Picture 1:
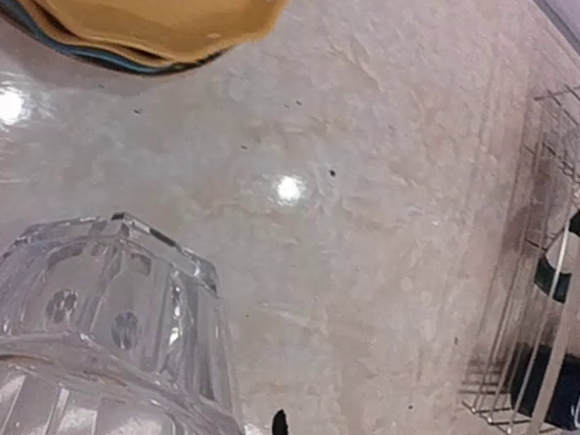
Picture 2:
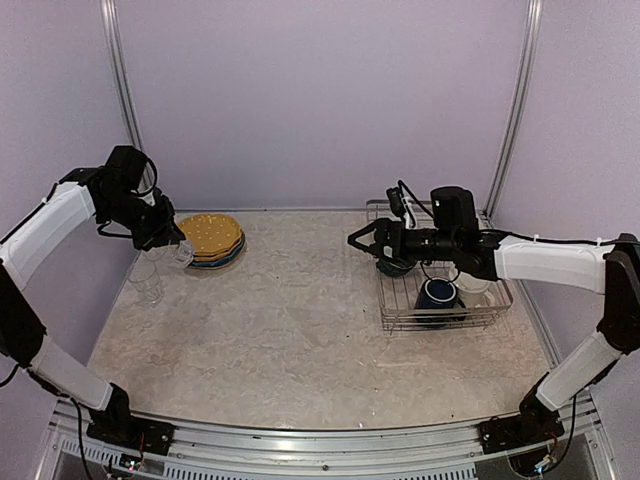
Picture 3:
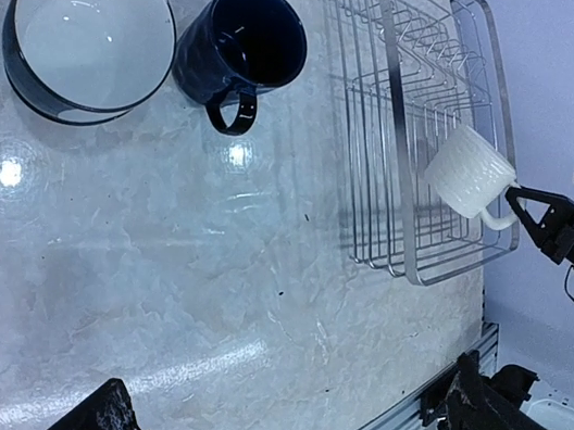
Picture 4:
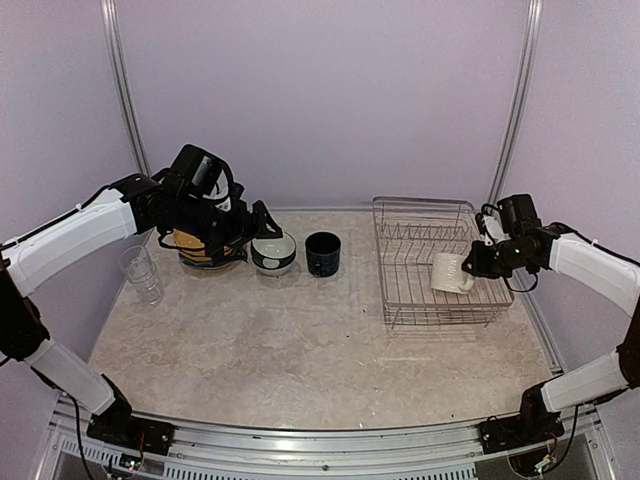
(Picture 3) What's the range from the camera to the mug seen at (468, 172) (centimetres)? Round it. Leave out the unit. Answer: 40
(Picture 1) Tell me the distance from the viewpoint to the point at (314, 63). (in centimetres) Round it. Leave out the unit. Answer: 36
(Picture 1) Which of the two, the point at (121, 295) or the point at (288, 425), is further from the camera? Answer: point at (288, 425)
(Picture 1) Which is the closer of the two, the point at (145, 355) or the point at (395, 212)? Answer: point at (145, 355)
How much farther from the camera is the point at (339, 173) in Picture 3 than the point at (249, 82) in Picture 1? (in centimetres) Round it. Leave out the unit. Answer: 11
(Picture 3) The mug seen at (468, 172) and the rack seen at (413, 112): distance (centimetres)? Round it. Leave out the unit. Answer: 17
